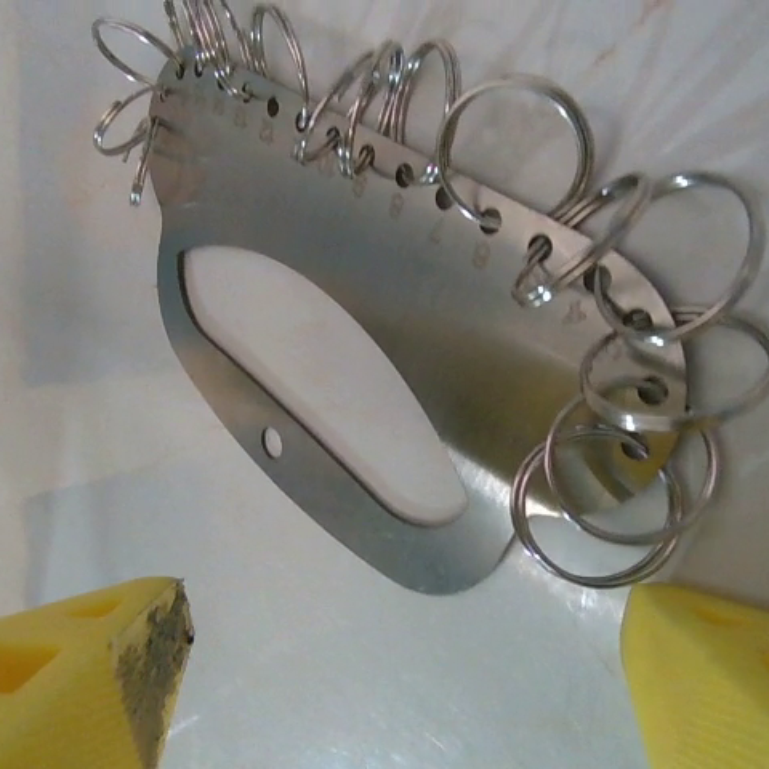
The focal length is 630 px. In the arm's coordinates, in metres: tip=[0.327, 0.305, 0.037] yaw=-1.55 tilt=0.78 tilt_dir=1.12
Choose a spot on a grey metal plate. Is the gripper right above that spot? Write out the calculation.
Grey metal plate: at (487, 364)
Going straight down, the gripper lands at: (497, 558)
Gap right in the image ≈ -0.002 m
Gap up in the image ≈ 0.035 m
Image right, in the arm's axes = (cos(yaw), sin(yaw)) = (cos(-1.55), sin(-1.55)) = (0.021, -1.000)
Image up, in the arm's axes = (-sin(yaw), cos(yaw)) = (1.000, 0.021)
Move = gap right × image right + gap up × image up = -0.002 × (0.021, -1.000) + 0.035 × (1.000, 0.021) = (0.035, 0.003) m
Target = tip + move = (0.327, 0.305) + (0.035, 0.003) = (0.362, 0.308) m
Distance to move = √(0.035² + 0.003²) = 0.035 m
Lined up (within 0.02 m)? 0.035 ≥ 0.02, so no
